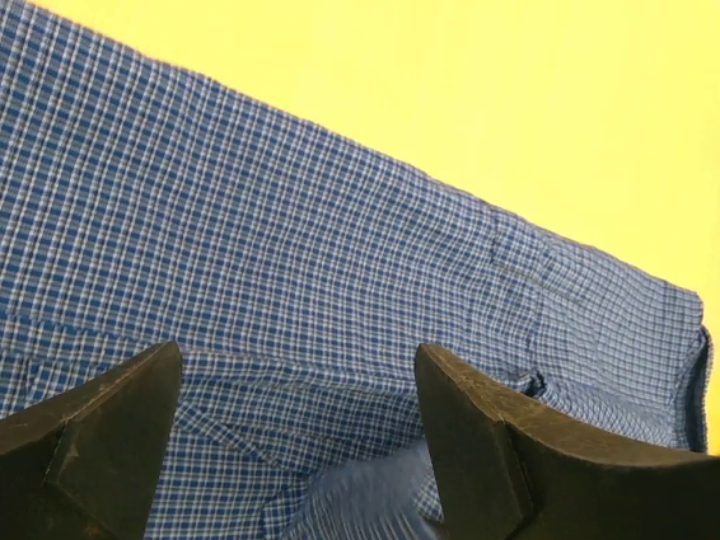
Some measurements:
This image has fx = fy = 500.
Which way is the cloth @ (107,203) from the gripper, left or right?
left

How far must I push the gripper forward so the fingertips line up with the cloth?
4 inches

